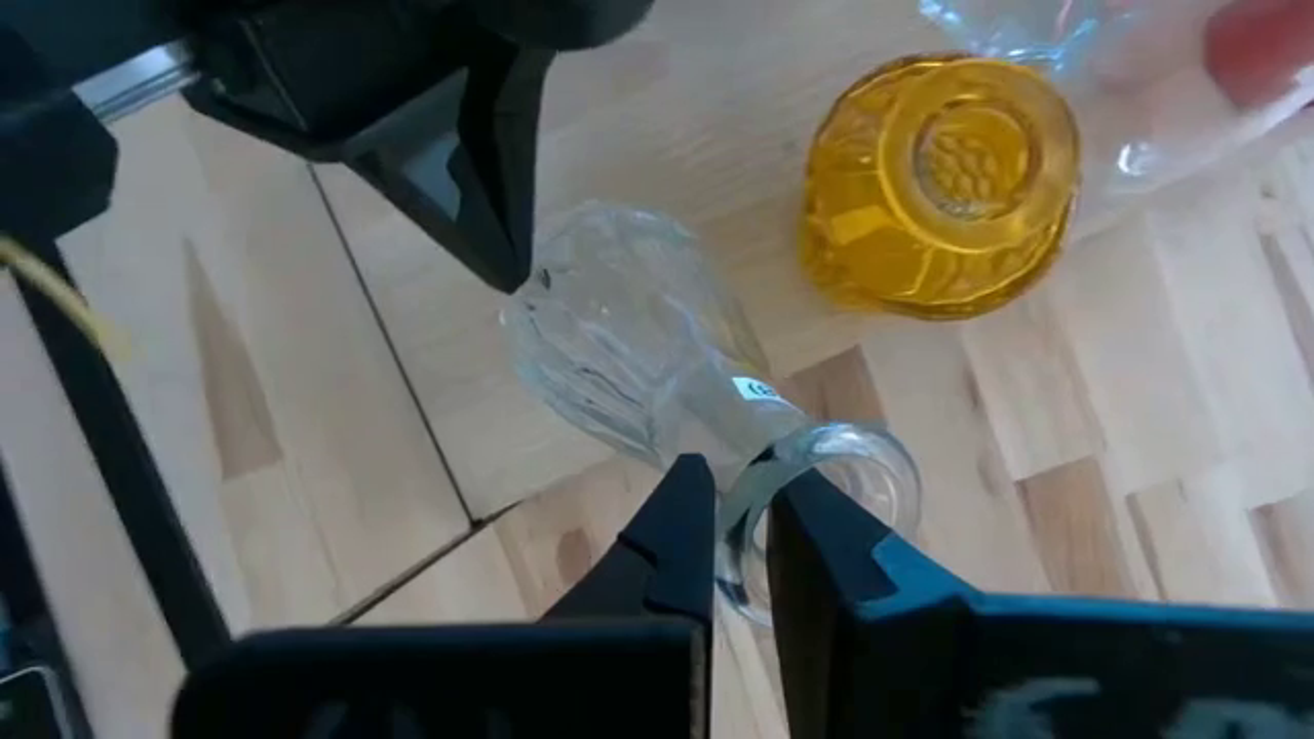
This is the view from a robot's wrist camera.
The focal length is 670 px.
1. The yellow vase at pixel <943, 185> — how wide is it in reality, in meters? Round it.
0.07 m
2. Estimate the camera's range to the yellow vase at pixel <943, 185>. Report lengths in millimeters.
158 mm
